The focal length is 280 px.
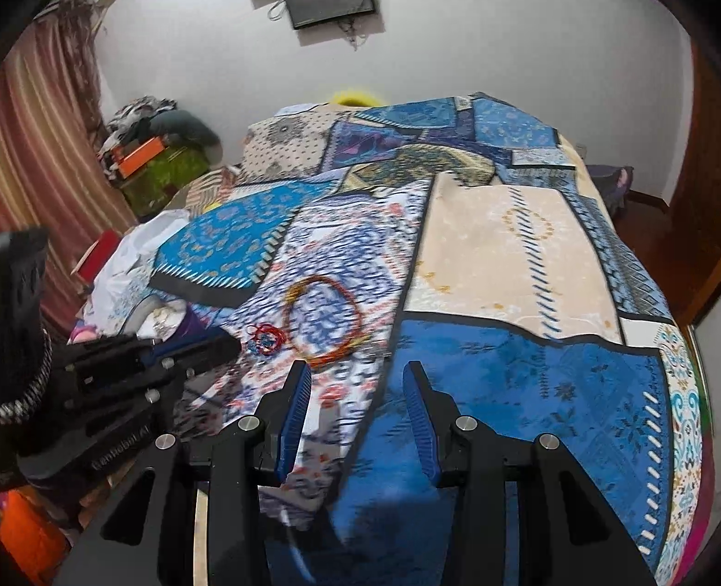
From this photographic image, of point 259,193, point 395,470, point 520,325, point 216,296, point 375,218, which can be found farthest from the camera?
point 259,193

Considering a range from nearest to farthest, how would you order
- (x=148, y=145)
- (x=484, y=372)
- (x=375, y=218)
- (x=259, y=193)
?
1. (x=484, y=372)
2. (x=375, y=218)
3. (x=259, y=193)
4. (x=148, y=145)

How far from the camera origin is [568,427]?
0.346 ft

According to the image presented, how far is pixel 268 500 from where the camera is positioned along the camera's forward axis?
9.3 cm

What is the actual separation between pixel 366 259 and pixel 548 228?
0.190 metres

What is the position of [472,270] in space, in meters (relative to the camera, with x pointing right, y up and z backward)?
(0.085, 0.017, -0.203)

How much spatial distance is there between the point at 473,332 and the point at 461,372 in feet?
0.095

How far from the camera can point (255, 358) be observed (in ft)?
0.561

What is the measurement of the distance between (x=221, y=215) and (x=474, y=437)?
0.421 meters

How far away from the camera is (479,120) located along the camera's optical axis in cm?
54.2

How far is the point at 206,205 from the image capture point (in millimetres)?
914

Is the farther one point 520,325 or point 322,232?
point 322,232

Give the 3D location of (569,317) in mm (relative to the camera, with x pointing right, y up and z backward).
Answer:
(145, -16, -158)

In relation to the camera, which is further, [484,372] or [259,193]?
[259,193]

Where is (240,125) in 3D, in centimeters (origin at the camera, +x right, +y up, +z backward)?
(-70.3, 100.4, -137.1)

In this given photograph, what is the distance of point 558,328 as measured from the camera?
154mm

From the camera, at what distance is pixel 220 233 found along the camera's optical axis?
356 millimetres

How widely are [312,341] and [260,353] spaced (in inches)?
1.44

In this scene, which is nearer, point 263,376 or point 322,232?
point 263,376

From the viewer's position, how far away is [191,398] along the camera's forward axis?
15.5cm

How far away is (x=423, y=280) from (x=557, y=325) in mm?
101

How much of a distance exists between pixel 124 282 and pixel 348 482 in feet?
2.772

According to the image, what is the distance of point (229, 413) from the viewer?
143 millimetres
